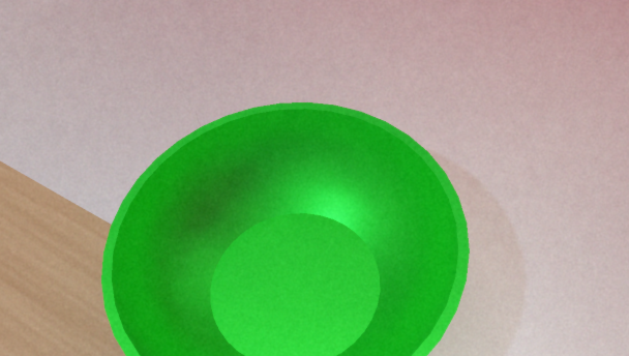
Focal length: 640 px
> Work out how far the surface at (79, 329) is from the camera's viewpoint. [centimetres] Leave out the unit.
21.3
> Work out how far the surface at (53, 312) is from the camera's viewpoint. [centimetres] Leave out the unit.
21.8
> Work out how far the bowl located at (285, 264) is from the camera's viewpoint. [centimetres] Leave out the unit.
21.6
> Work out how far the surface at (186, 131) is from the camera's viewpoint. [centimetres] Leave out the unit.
26.1
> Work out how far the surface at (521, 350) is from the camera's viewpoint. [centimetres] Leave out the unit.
19.5
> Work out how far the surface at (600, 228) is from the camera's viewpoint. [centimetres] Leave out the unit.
21.7
